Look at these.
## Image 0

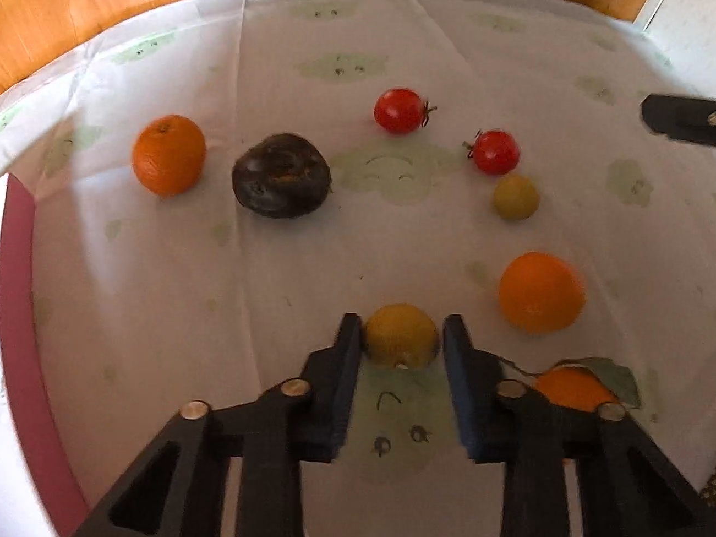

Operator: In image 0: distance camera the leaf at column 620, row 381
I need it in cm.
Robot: 9.5
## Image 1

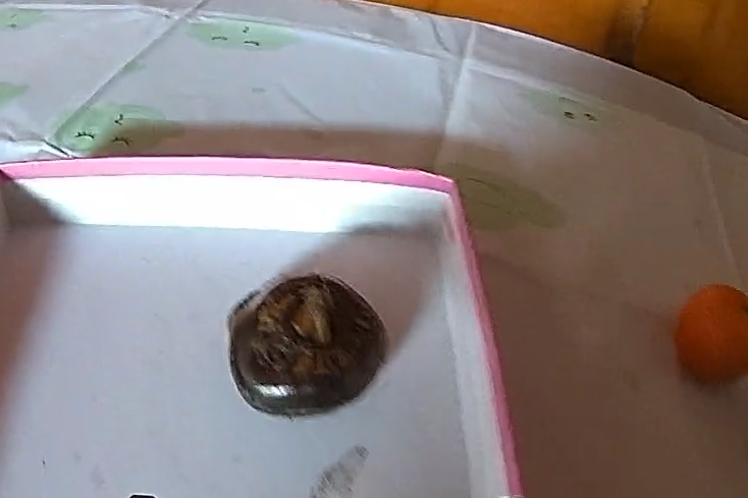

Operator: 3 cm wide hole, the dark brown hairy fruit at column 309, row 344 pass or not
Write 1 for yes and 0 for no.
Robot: 0
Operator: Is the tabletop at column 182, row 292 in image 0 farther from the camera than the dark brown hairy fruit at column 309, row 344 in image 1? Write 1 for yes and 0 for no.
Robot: 0
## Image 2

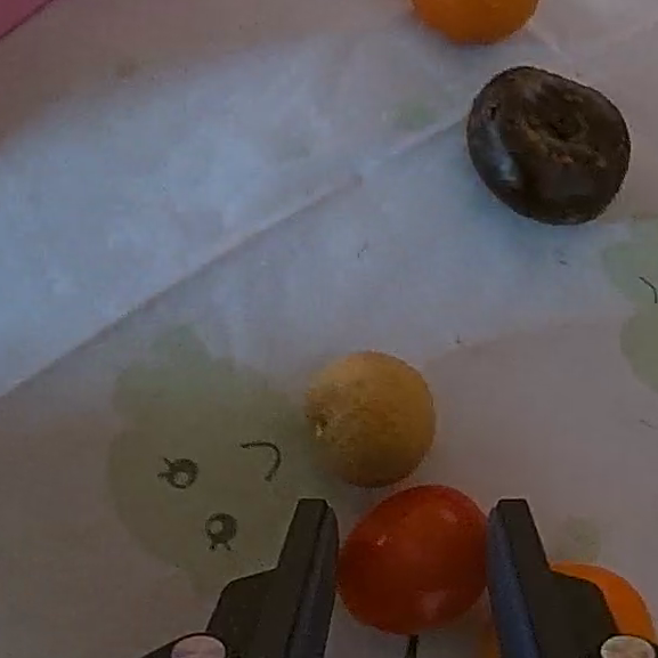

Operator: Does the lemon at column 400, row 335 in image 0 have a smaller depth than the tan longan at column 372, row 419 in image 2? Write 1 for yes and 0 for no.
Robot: 1
